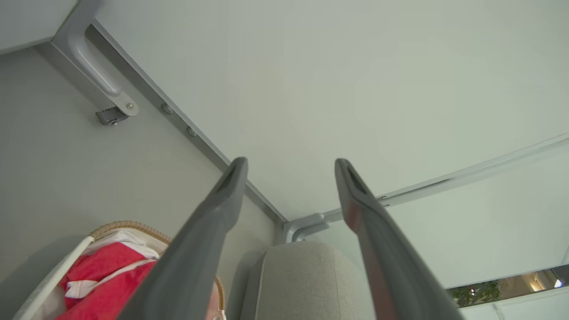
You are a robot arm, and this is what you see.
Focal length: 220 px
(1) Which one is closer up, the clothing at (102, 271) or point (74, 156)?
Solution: The clothing at (102, 271)
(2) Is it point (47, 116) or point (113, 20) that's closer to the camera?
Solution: Point (47, 116)
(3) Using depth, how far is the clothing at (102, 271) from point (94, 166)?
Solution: 10.1 inches
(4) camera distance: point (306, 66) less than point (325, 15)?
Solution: No
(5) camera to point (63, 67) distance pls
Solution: 18.2 inches
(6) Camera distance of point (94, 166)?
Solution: 18.0 inches
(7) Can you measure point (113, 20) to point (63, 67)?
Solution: 6.2 inches
